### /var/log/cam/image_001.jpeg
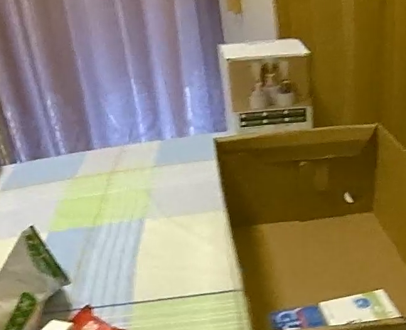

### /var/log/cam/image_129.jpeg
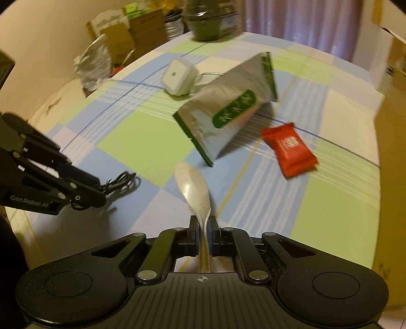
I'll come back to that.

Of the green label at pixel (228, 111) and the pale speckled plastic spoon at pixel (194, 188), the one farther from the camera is the green label.
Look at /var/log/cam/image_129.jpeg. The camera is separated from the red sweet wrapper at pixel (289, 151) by 0.2 metres.
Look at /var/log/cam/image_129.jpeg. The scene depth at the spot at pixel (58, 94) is 1.1 metres.
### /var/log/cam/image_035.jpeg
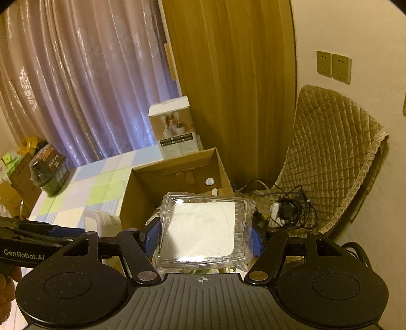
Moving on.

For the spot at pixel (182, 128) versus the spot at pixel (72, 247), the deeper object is the spot at pixel (182, 128).
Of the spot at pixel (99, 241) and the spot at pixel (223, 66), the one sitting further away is the spot at pixel (223, 66).
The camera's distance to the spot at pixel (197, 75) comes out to 0.6 metres.
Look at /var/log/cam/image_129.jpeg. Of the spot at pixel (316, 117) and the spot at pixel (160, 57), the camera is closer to the spot at pixel (316, 117).
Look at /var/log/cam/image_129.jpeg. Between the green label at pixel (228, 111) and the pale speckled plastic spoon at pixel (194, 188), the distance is 0.1 metres.
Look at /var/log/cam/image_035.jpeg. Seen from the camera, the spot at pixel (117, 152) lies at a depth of 1.7 metres.
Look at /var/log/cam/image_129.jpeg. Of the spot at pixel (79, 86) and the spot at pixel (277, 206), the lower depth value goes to the spot at pixel (277, 206).
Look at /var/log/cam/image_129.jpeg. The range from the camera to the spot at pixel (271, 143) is 0.2 metres.
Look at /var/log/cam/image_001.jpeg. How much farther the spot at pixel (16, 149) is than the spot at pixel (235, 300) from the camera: 1.2 metres.
